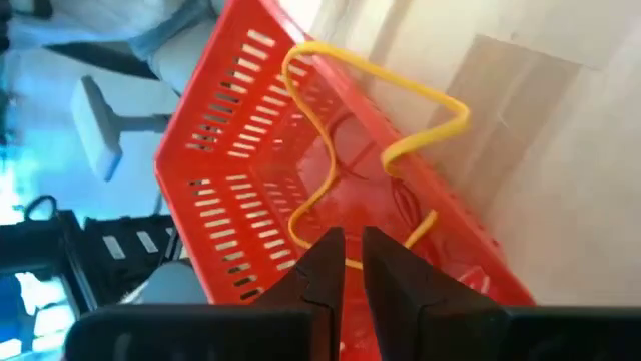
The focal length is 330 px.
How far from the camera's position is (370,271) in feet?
0.308

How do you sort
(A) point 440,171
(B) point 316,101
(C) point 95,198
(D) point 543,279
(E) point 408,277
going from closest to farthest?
(E) point 408,277
(D) point 543,279
(A) point 440,171
(B) point 316,101
(C) point 95,198

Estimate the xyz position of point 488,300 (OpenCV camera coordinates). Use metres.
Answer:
(0.032, 0.022, 0.061)

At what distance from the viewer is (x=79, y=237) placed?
1.408 ft

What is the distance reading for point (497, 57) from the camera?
0.125m

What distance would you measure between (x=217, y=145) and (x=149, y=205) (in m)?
2.244

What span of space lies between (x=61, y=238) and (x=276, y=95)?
0.436m

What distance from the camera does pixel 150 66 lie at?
0.724 m

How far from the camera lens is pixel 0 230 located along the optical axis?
15.72 inches

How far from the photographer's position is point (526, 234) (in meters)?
0.121

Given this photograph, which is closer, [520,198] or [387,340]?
[387,340]

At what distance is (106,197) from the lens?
252.4 cm

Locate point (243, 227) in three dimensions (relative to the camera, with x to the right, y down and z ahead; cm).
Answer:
(-4.2, 2.4, 17.7)

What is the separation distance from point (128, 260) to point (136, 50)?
0.490 meters

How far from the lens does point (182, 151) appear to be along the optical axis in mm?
176

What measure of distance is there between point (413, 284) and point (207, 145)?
0.481 ft

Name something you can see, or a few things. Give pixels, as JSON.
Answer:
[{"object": "yellow band", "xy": [331, 170]}]

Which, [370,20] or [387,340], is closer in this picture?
[387,340]
